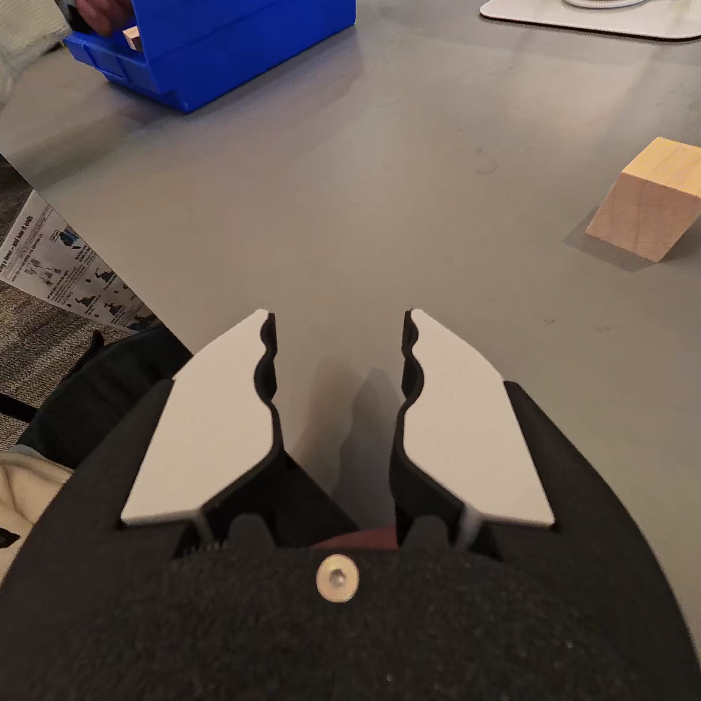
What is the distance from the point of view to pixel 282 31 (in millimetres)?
362

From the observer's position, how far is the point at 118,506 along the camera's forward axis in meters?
0.062

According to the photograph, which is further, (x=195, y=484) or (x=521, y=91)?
(x=521, y=91)

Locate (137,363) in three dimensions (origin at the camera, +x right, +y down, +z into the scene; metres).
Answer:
(-0.222, 0.012, 0.353)

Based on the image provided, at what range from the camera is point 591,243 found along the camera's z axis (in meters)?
0.200

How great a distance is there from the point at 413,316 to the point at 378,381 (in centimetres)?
5.6

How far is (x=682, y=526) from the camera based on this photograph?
128 mm

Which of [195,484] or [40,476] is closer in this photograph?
[195,484]

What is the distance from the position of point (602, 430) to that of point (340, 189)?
21.6 cm

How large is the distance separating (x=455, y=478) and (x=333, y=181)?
0.245 m

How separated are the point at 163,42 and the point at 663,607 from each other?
44.1cm

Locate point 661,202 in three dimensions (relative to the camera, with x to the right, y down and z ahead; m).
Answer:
(0.150, -0.072, 0.169)

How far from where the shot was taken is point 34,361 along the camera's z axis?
1.136 m

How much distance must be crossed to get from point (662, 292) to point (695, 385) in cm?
5.2

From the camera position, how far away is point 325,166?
268 mm

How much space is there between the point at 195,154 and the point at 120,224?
98 mm

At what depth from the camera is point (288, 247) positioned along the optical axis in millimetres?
224

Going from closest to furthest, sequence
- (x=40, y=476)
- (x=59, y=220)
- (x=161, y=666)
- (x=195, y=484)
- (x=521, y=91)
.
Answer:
(x=161, y=666) → (x=195, y=484) → (x=40, y=476) → (x=521, y=91) → (x=59, y=220)

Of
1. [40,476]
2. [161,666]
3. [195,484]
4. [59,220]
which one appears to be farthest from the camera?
[59,220]

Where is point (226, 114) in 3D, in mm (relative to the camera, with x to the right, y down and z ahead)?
(-124, -238, 334)

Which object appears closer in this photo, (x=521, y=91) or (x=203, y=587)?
(x=203, y=587)

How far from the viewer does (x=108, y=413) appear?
0.326m

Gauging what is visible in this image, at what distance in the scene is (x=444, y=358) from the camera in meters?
0.101
